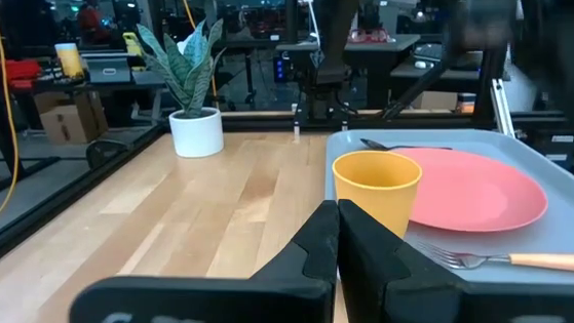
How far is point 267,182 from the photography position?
1.697 ft

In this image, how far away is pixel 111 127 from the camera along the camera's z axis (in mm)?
3023

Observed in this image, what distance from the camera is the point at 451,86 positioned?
98.0 centimetres

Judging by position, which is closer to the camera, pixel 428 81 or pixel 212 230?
pixel 212 230

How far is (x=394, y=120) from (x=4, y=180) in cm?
271.0

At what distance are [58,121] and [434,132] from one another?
3.08m

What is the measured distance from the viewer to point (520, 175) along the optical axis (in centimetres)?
45.1

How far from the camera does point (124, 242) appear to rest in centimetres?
38.4

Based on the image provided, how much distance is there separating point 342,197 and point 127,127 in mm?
3068

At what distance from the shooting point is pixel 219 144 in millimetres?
644

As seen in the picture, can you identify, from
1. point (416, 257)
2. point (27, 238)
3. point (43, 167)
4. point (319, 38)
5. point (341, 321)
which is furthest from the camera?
point (43, 167)

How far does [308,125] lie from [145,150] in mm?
333

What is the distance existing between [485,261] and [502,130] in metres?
0.42

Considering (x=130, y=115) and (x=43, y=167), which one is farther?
(x=130, y=115)

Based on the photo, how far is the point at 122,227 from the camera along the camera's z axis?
41.4 cm

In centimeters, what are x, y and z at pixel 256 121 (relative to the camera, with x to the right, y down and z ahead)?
(-6.9, -9.1, 76.1)

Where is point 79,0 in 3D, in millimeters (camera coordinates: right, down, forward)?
(-1935, -1508, 3163)

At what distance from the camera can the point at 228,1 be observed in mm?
3182

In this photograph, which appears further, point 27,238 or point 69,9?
point 69,9

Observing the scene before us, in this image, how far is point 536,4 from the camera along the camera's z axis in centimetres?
20.8

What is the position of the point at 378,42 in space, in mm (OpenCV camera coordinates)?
(328, -427, 1168)

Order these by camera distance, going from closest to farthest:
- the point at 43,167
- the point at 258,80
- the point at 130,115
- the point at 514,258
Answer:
1. the point at 514,258
2. the point at 43,167
3. the point at 130,115
4. the point at 258,80

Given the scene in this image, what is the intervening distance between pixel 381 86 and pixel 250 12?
99.42 inches
